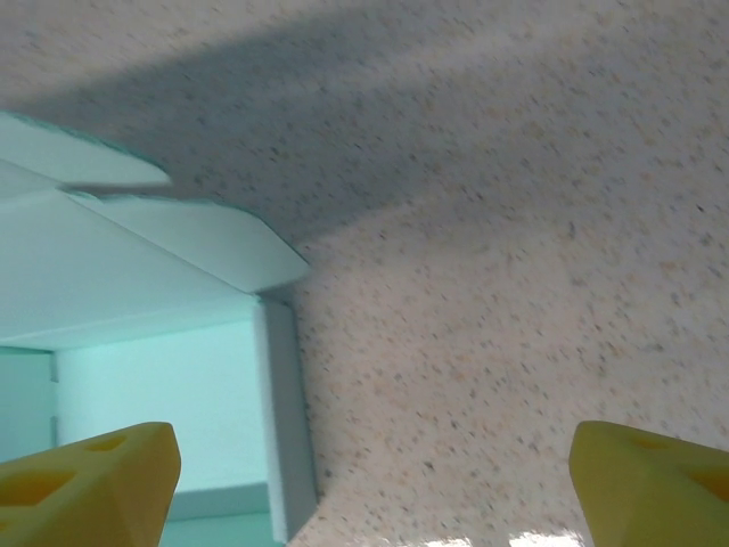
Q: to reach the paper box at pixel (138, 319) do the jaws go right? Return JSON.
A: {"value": false}
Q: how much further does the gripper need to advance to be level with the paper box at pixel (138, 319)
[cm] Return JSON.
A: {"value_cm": 11}
